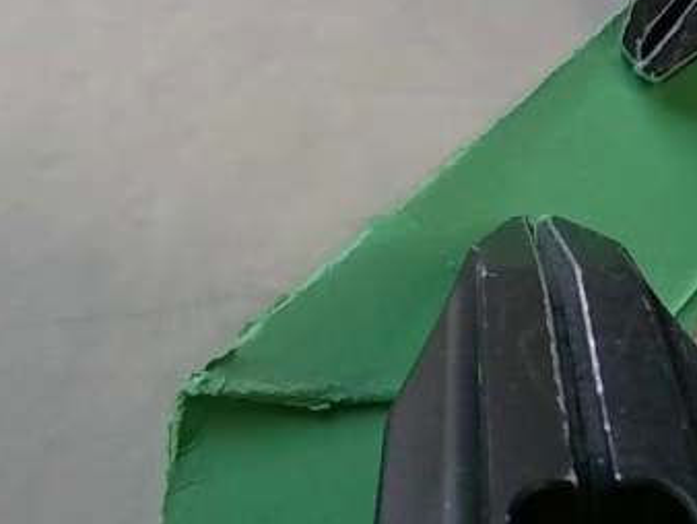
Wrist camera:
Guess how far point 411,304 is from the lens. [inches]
roughly 3.7 in
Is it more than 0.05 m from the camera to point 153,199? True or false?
true
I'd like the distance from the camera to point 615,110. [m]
roughly 0.111 m
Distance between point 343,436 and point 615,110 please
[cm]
roughly 6.0 cm
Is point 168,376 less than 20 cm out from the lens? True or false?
true
